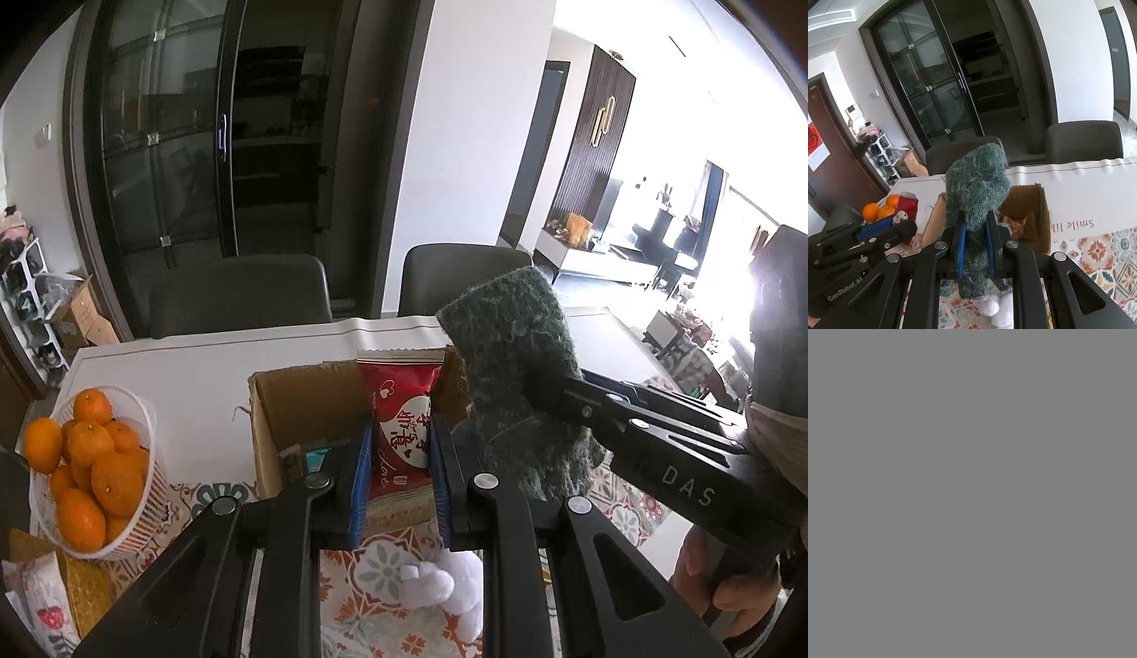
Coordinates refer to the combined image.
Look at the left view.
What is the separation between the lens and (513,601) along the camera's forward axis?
0.040 m

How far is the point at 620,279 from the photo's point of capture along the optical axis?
273.9 cm

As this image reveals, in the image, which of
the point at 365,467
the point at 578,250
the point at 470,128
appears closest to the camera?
the point at 365,467

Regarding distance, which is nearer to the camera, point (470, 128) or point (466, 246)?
point (466, 246)

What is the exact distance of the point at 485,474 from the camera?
8.0 centimetres

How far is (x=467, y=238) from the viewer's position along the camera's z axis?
1.522m

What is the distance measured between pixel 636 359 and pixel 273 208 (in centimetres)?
320.3

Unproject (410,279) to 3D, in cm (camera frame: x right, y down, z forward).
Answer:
(2.1, -13.8, 65.6)

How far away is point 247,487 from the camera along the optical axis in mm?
334

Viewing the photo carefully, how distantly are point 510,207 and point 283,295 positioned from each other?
3.121m

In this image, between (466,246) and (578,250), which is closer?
(466,246)

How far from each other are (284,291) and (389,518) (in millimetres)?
434

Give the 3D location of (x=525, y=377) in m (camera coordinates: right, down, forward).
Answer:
(0.062, 0.016, 0.145)

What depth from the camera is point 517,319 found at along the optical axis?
149 millimetres

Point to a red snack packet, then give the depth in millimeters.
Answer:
(401, 426), 111 millimeters

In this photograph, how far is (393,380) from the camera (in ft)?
0.388

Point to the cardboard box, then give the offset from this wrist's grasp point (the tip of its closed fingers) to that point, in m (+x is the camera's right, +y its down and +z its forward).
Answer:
[307,406], offset (-0.104, 0.034, 0.204)

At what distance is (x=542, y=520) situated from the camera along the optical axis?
0.066m

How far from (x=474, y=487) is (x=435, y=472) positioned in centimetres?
2.0
